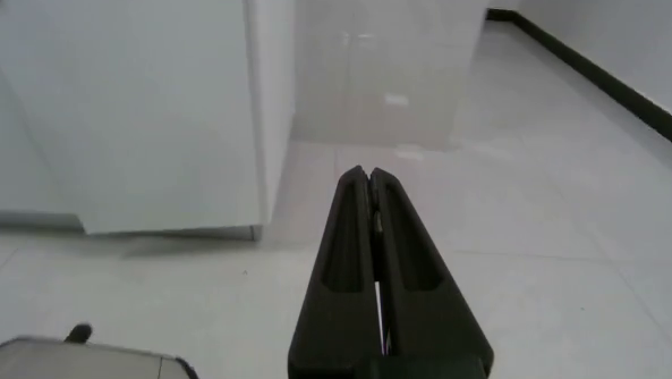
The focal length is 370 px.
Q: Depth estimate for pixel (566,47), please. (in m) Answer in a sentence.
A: It's 2.1 m away.
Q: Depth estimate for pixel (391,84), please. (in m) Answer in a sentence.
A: It's 1.3 m away.
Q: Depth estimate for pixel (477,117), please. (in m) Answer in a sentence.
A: It's 1.5 m away.
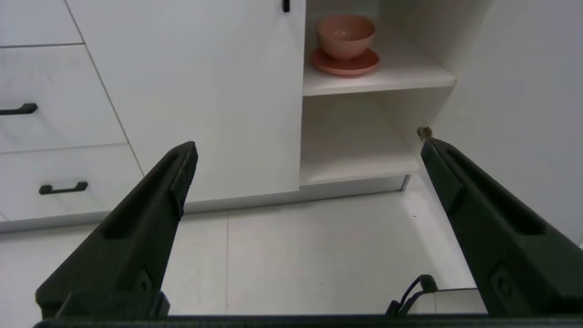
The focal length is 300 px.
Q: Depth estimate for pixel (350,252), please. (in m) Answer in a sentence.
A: It's 0.8 m away.
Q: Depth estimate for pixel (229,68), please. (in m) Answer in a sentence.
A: It's 0.6 m away.
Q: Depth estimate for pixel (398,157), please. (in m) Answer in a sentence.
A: It's 0.9 m away.
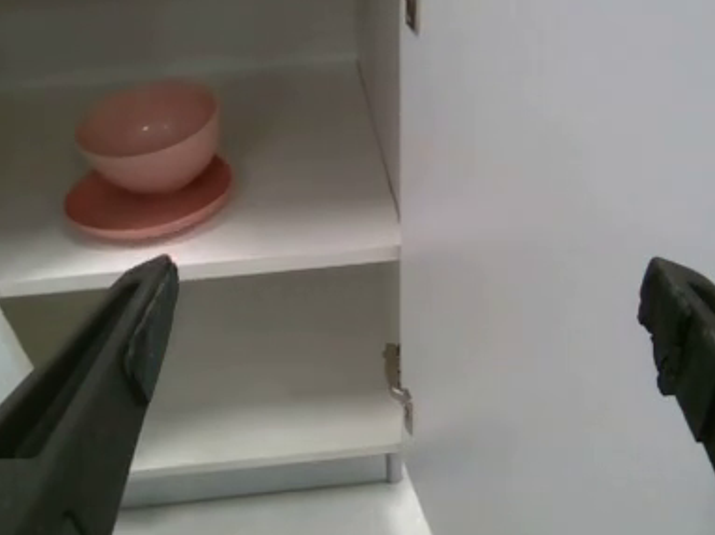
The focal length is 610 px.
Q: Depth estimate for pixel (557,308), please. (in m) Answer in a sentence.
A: It's 0.3 m away.
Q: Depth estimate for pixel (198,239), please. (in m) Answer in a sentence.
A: It's 0.6 m away.
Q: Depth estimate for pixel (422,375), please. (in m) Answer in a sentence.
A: It's 0.6 m away.
